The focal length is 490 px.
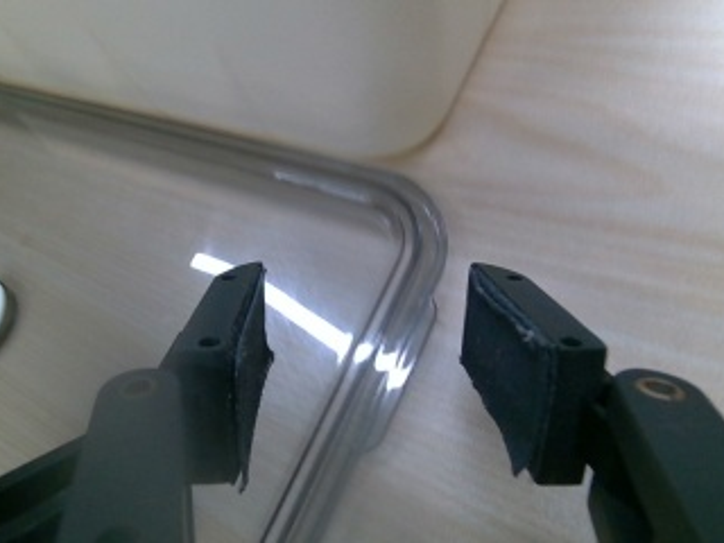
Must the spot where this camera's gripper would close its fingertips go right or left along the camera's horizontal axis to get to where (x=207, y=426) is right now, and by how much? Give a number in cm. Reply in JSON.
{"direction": "left", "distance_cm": 2.2}

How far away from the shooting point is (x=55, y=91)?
21.8 centimetres

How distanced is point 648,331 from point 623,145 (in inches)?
2.36

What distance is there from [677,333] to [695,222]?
0.110 feet

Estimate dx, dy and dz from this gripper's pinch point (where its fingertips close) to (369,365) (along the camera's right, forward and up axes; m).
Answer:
(0.002, 0.024, -0.020)

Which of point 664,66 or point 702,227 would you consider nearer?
point 702,227

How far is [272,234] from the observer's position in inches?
6.44

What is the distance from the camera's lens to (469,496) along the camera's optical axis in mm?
118

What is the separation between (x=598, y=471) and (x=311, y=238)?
10.8 cm

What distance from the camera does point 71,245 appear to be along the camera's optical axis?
0.18 metres

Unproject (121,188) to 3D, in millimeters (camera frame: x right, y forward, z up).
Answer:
(-96, 188, 33)

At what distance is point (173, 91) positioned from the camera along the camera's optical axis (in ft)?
0.57

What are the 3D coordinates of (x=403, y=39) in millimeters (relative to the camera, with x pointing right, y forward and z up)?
(10, 124, 58)

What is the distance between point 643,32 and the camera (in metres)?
0.17

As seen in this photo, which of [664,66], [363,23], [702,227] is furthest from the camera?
[664,66]

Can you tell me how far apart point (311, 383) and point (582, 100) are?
12.6 centimetres

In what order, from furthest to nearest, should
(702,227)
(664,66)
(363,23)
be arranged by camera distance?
(664,66) → (702,227) → (363,23)

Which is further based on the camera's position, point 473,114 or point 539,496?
point 473,114

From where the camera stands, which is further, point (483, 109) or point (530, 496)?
point (483, 109)

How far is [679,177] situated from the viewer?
0.483ft

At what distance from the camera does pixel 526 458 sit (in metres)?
0.08

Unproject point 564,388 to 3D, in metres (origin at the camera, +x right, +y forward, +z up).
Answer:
(0.029, 0.073, -0.017)

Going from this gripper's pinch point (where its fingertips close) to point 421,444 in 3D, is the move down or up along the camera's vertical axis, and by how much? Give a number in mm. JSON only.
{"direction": "down", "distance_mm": 37}

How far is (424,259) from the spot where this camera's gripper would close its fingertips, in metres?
0.04

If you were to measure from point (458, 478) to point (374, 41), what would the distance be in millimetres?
108

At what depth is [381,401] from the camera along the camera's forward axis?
5.20 inches

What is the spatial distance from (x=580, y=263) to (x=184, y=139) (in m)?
0.15
